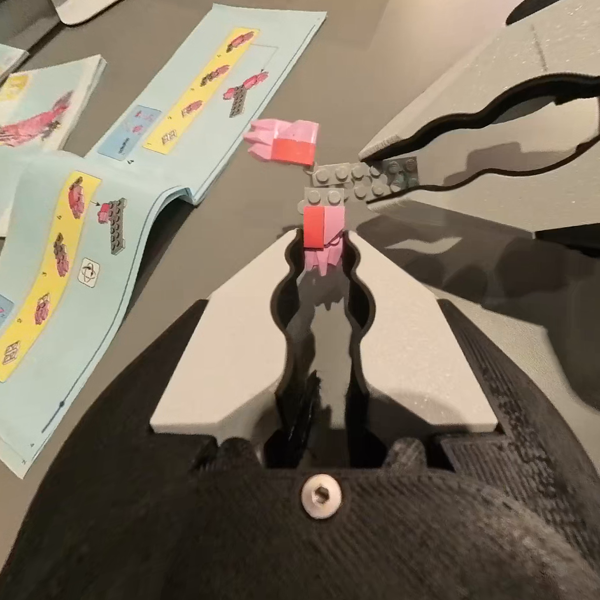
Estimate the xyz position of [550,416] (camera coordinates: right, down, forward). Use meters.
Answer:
(0.050, 0.022, 0.064)

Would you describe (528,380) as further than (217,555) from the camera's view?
Yes

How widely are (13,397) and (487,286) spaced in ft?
0.911

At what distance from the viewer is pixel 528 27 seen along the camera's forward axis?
0.283 feet

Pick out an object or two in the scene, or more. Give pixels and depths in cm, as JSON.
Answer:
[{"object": "long plate", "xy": [362, 180], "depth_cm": 13.5}, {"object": "open light-blue instruction booklet", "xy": [71, 218], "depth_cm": 22.6}, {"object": "grey table", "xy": [358, 4], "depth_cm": 24.7}]

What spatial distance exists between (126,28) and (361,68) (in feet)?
0.891

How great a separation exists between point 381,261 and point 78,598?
9.8 centimetres

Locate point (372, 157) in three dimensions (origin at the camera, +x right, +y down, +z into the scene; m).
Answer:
(0.031, -0.061, 0.131)

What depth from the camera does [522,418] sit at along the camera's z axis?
0.211ft

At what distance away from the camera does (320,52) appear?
241 millimetres

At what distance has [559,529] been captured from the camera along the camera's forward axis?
50mm

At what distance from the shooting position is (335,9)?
0.253 metres

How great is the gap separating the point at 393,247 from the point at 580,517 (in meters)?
0.142

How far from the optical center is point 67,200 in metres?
0.228

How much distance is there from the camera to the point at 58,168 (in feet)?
0.772

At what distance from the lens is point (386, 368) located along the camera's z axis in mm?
76

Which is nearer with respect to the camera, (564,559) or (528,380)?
(564,559)
